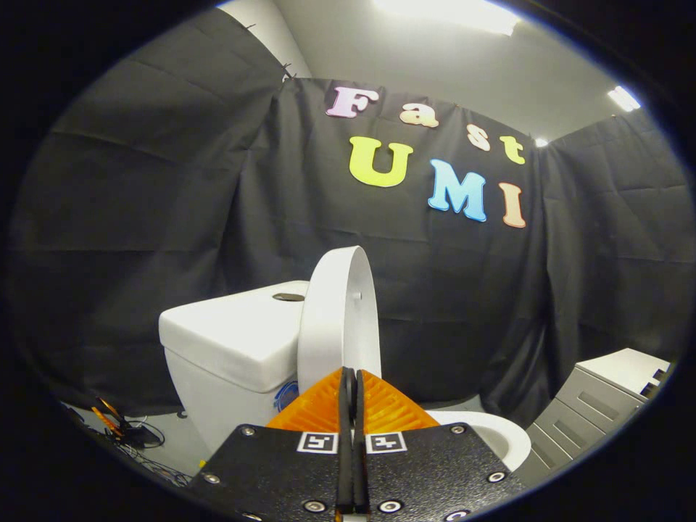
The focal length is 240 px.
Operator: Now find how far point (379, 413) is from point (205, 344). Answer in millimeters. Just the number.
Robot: 127
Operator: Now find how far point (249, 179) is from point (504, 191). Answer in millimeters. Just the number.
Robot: 1298
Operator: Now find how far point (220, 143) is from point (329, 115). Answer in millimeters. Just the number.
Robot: 622
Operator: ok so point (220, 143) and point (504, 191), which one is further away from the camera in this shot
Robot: point (504, 191)
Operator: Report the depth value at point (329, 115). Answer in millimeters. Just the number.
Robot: 1072
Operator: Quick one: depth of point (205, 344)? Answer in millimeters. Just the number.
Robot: 137
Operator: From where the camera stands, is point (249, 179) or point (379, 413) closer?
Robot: point (379, 413)
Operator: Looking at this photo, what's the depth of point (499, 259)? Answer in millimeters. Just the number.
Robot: 1005
